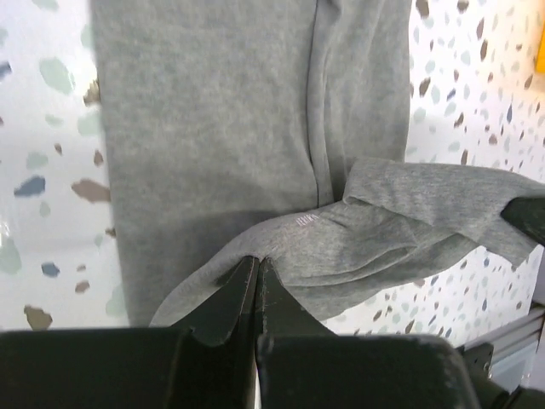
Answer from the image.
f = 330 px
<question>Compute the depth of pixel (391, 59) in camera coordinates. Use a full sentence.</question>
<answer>The depth of pixel (391, 59) is 27.4 cm.</answer>
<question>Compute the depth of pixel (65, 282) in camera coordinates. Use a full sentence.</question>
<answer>The depth of pixel (65, 282) is 19.8 cm.</answer>
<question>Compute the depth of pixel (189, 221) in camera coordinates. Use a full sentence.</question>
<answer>The depth of pixel (189, 221) is 21.8 cm.</answer>
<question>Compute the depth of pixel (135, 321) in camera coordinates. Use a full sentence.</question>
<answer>The depth of pixel (135, 321) is 22.2 cm.</answer>
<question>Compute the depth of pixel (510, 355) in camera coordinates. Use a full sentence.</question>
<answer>The depth of pixel (510, 355) is 57.6 cm.</answer>
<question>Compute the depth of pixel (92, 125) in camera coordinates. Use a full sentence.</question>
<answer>The depth of pixel (92, 125) is 18.8 cm.</answer>
